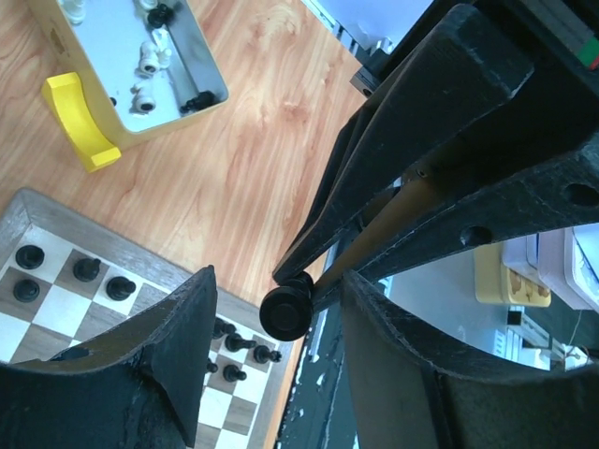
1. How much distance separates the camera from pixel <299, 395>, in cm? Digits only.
45.8
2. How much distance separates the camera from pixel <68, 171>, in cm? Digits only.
32.6
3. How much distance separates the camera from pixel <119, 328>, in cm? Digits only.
8.8
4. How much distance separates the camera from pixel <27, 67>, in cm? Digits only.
31.5
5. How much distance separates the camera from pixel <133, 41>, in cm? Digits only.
37.8
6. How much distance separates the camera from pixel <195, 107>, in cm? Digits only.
40.0
